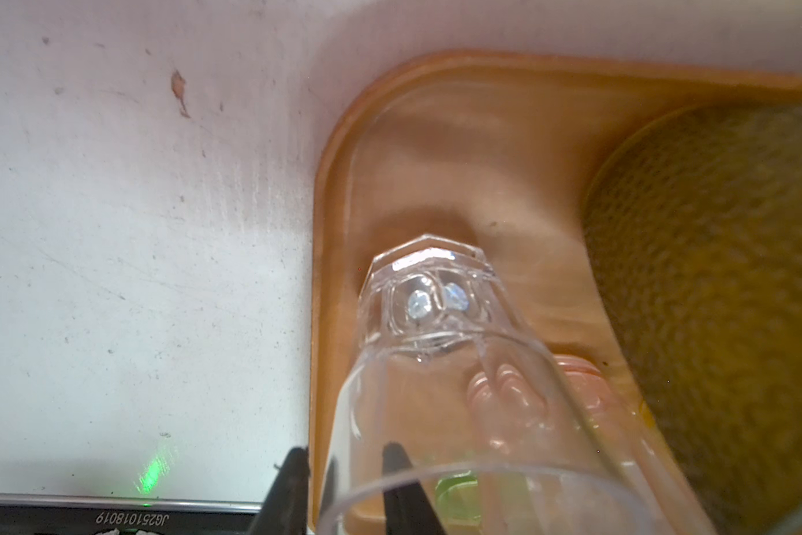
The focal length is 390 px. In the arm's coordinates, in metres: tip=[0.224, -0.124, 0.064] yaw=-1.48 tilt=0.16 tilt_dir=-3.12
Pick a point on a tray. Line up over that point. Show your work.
Tray: pixel (328, 214)
Going straight down, the gripper lands at: (342, 320)
Gap right in the picture ≈ -0.005 m
Gap up in the picture ≈ 0.039 m
Picture right, in the arm's axes = (cos(yaw), sin(yaw)) = (cos(-1.48), sin(-1.48)) = (0.091, -0.996)
Picture up, in the arm's axes = (-sin(yaw), cos(yaw)) = (0.996, 0.091)
Move = gap right × picture right + gap up × picture up = -0.005 × (0.091, -0.996) + 0.039 × (0.996, 0.091) = (0.038, 0.009) m
Target = tip + move = (0.224, -0.124) + (0.038, 0.009) = (0.262, -0.115) m
Length of the move = √(0.038² + 0.009²) = 0.039 m
Already lined up (within 0.02 m)? 0.039 ≥ 0.02, so no
